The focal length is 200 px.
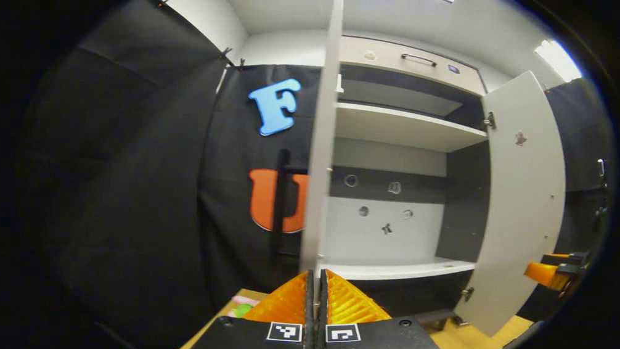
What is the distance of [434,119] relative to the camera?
0.376 meters

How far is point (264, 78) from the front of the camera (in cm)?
86.7

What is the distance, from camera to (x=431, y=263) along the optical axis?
0.466m

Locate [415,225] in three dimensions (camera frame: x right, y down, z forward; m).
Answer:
(0.378, 0.208, 0.616)

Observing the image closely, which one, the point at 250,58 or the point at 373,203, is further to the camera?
the point at 250,58

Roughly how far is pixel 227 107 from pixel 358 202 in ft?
2.408

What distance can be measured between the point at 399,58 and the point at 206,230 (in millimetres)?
951

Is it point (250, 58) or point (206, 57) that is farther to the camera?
point (250, 58)

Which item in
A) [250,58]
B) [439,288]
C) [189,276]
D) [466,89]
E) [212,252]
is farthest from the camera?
[250,58]

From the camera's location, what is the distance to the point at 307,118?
835mm

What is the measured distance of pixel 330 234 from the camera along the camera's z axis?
638 millimetres

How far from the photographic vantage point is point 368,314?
0.068 meters

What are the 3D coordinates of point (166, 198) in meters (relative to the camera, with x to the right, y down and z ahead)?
(-0.490, 0.083, 0.537)

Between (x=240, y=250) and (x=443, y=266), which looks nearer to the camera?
(x=443, y=266)

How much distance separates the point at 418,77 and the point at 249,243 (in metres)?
0.861

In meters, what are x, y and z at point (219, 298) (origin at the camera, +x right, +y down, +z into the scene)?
(-0.441, 0.642, 0.679)

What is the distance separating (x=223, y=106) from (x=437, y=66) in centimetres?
85.8

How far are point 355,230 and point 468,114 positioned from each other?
0.589 meters

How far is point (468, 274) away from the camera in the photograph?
35.5 cm

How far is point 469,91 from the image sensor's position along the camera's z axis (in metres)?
0.373

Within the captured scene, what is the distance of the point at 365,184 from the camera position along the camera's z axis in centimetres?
64.0

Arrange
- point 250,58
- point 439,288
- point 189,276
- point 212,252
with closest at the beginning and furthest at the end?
point 439,288
point 189,276
point 212,252
point 250,58

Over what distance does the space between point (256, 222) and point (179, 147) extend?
0.444 metres
